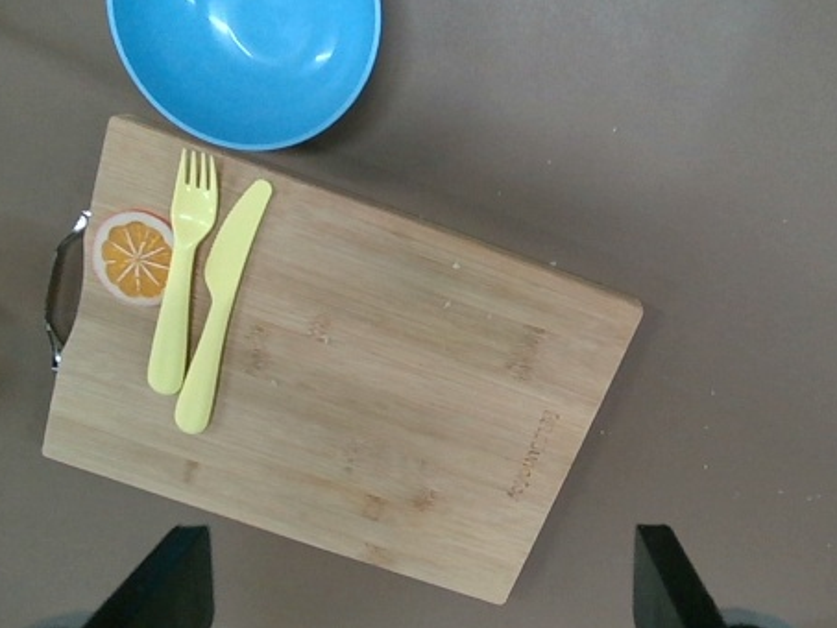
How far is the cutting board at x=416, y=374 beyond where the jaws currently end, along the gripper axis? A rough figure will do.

~0.28 meters

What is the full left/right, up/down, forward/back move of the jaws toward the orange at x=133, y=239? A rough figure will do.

Left: 0.19 meters, up: 0.06 meters, forward: 0.26 meters

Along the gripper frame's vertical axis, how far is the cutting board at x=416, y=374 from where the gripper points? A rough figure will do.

Down: 0.03 meters

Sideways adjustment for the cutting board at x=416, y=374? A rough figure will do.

Left: 0.02 meters

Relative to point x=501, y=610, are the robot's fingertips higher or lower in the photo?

Higher

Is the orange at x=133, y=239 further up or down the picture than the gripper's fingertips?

Up

